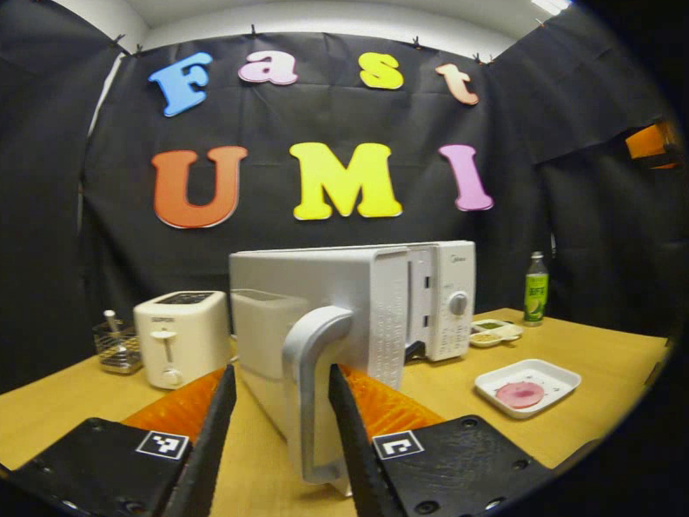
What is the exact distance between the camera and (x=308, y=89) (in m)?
0.819

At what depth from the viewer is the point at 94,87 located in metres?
0.490

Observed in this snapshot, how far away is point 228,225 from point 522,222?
1.061 m

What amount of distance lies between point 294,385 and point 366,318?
0.183 feet

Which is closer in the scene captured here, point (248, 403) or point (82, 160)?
point (248, 403)

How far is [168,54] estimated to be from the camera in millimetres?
671

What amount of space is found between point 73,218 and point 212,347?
691mm

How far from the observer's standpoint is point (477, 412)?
0.284 meters

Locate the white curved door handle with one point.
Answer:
(313, 392)

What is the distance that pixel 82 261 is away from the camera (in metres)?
0.561

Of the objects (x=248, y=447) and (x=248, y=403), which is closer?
(x=248, y=447)

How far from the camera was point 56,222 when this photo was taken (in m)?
0.461

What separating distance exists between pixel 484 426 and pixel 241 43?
135.8 cm

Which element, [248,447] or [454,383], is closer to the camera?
[248,447]

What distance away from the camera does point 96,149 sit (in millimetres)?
582

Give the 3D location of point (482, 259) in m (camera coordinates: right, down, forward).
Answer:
(0.488, 0.007, 0.891)

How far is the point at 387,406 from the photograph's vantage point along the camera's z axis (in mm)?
99

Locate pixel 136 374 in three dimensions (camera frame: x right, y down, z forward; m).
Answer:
(-0.351, 0.242, 0.348)
